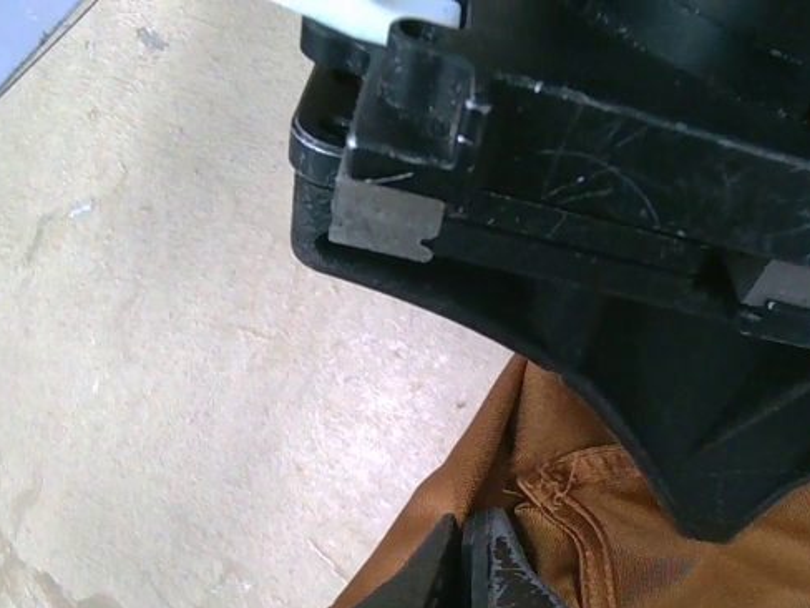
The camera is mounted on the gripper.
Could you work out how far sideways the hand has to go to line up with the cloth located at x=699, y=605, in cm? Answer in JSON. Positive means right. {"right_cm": 5.0}
